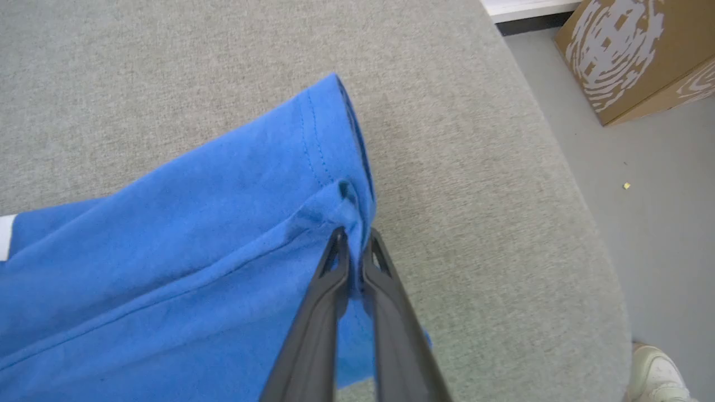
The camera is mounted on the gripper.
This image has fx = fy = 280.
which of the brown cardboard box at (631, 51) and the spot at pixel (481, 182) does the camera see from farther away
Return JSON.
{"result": "brown cardboard box at (631, 51)"}
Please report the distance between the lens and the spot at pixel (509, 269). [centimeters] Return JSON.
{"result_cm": 14.9}
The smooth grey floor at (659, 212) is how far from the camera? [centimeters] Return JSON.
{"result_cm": 53.8}
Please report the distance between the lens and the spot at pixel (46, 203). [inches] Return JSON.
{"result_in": 5.5}
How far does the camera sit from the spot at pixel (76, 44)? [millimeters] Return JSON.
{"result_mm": 171}
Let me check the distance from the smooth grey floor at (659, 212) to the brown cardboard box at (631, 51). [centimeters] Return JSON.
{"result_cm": 33.0}
